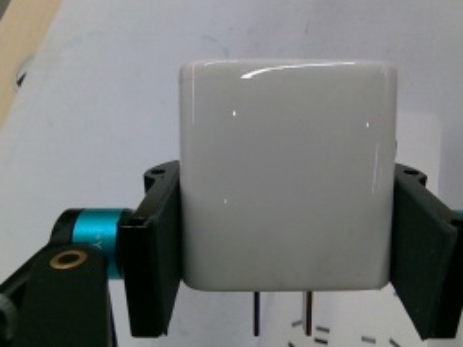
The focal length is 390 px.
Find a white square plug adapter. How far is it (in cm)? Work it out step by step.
Position in the image: (289, 120)
Opposite edges: (288, 61), (288, 289)
Size in pixels = 289 - 61 = 228 px
Physical size: about 5.3 cm
Distance from the camera = focal length * physical size / size in pixels = 390 * 5.3 / 228 = 9.1 cm
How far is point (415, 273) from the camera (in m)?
0.083
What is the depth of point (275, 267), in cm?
9.1
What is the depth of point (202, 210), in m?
0.090
